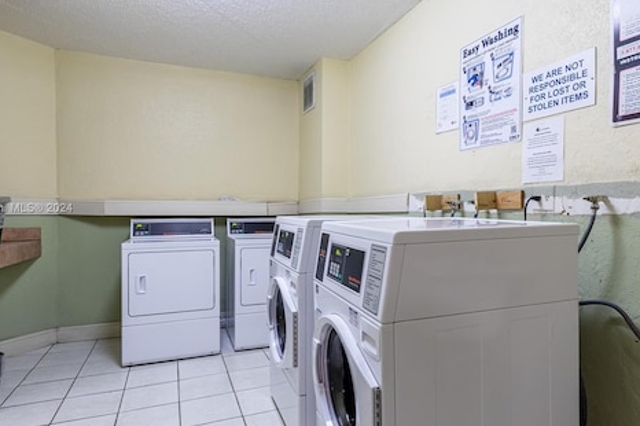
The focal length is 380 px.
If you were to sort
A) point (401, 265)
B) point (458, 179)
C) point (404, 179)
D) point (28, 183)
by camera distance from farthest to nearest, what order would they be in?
point (28, 183), point (404, 179), point (458, 179), point (401, 265)

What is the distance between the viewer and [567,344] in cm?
124

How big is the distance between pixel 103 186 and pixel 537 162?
3.39 metres

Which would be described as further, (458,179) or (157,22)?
(157,22)

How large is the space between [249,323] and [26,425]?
4.79 ft

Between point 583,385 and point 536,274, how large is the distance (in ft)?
2.16

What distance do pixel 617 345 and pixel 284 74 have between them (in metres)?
3.43

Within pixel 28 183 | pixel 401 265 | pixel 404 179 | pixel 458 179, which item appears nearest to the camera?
pixel 401 265

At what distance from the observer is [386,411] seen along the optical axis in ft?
3.39

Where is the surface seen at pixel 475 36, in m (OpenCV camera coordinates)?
(0.82, -0.93, 1.98)

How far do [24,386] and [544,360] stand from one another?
3003mm

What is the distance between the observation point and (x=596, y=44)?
1.41 metres

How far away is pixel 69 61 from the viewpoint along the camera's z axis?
132 inches

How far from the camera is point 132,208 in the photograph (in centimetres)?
345

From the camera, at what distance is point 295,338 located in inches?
69.6

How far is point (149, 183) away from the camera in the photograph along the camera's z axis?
3.59 m

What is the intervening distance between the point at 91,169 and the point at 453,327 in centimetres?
341

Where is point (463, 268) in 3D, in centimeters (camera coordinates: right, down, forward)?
(42, 16, 111)

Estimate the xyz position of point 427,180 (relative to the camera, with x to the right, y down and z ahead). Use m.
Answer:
(0.68, -0.20, 2.37)

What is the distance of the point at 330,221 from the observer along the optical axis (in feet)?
5.32

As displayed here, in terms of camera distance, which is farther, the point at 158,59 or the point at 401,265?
the point at 158,59

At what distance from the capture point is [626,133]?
51.9 inches

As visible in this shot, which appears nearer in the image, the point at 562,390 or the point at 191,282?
the point at 562,390
